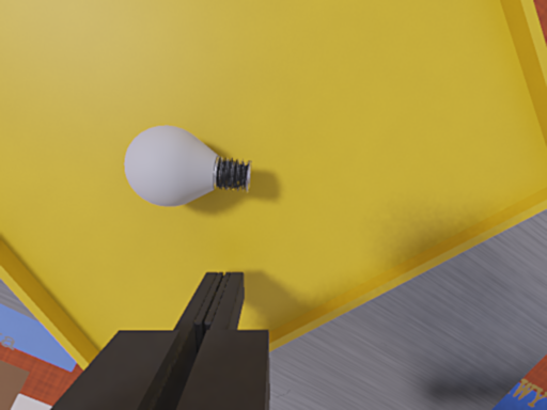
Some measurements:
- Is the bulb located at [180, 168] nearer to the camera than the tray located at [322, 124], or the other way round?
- Going with the bulb.
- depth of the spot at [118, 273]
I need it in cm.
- Roughly 12.2 centimeters from the viewpoint.
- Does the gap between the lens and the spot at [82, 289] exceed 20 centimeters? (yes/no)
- No
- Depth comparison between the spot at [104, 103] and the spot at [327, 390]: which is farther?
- The spot at [327, 390] is more distant.
